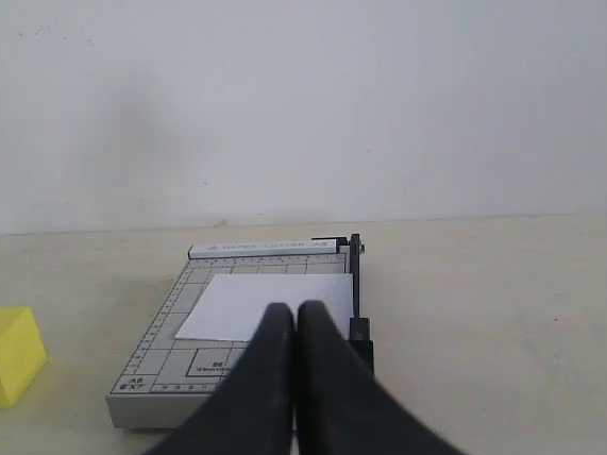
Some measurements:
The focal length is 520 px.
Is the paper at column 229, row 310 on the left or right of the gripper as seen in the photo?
left

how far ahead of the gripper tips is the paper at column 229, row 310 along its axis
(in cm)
roughly 30.3 cm

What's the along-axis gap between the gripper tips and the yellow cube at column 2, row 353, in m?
roughly 0.259 m

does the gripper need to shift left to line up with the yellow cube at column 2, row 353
yes

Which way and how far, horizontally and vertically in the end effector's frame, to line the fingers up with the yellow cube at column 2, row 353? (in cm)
left 23.5 cm, down 19.5 cm

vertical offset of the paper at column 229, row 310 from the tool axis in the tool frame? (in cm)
down 18.5 cm

